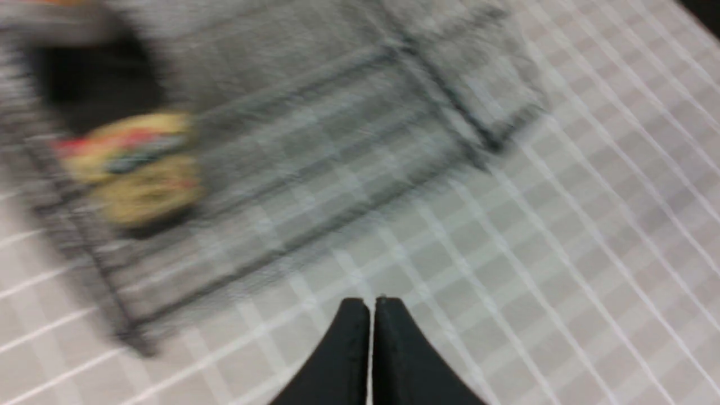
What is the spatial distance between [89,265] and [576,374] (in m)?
0.390

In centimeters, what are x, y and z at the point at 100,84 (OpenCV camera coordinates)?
(-13.7, -6.5, 26.8)

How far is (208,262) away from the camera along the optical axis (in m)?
0.400

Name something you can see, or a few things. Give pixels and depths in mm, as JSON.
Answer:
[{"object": "bottle", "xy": [132, 169], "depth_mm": 323}, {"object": "rack", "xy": [337, 147], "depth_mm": 460}]

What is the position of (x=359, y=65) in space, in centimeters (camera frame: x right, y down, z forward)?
(-0.3, -14.2, 50.4)

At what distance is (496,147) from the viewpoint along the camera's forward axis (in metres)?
0.485

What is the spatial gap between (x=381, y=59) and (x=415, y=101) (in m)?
0.060

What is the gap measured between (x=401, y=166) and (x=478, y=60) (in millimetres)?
157

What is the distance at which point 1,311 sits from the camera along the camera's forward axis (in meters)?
0.370

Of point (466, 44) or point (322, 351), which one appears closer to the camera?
point (322, 351)

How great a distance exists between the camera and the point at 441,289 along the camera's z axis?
1.402 feet

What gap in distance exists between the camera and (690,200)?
1.635 feet

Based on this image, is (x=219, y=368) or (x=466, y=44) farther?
(x=466, y=44)

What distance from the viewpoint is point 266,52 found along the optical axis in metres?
0.490

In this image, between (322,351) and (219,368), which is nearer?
(322,351)

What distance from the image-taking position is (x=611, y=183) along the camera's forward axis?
0.498 m

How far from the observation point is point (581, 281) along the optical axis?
45.3 centimetres

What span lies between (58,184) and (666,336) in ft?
1.699
